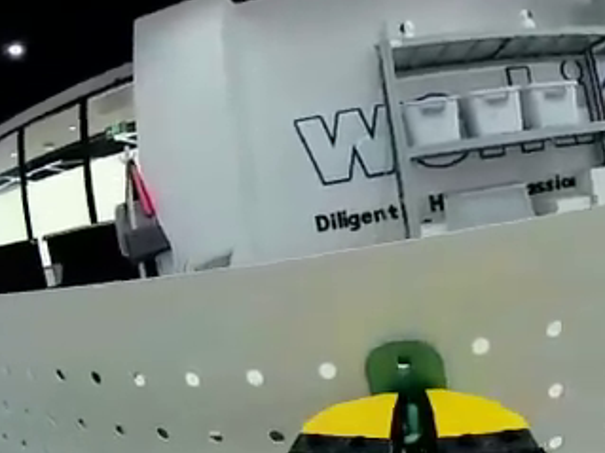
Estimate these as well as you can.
(1) Is distance camera to the white pegboard at pixel 167,366 smaller than 0.06m?
(1) Yes
(2) No
Solution: 2
(2) Which is the closer of the two, point 192,36 or the green hook at pixel 406,368?
(1) the green hook at pixel 406,368
(2) point 192,36
Solution: 1
(3) how far is it point 550,190 to point 80,349
(1) 1.4m
(2) 2.7m
(3) 5.3m
(4) 10.2m
Solution: 2
